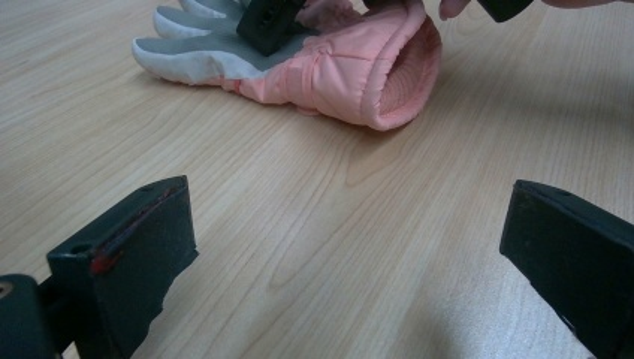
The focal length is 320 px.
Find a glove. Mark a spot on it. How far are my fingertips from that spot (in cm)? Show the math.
Where the fingertips would meet: pixel (346, 198), depth ~ 11.2 cm
Glove: pixel (355, 71), depth ~ 15.5 cm
Ahead = object depth - fingertip depth = 15.5 - 11.2 = 4.3 cm
Right of the fingertips ~ 0.8 cm
Down from the fingertips ~ -5.8 cm
Straight-line distance = sqrt(ahead**2 + right**2 + down**2) = sqrt(4.3**2 + 0.8**2 + (-5.8)**2) = 7.3 cm
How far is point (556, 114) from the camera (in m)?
0.178
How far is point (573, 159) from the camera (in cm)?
15.5
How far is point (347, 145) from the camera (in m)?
0.170
